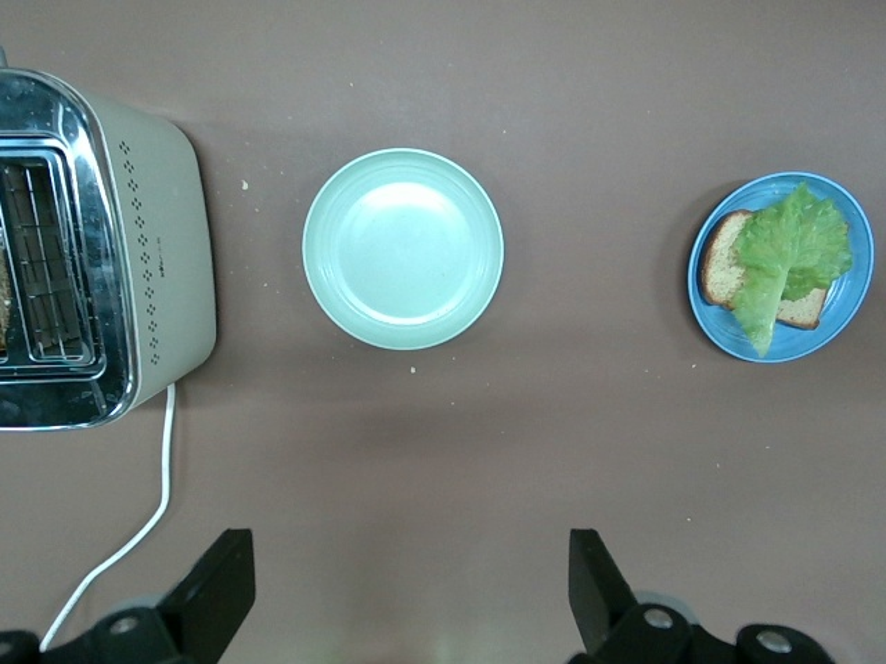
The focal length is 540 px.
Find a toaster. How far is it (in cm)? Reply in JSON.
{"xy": [108, 291], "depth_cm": 37.1}
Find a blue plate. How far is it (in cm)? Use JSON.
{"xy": [792, 342], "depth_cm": 58.3}
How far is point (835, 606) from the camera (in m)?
0.68
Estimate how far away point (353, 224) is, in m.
0.54
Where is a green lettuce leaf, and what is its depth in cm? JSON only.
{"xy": [792, 248], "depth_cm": 52.7}
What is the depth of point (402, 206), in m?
0.54
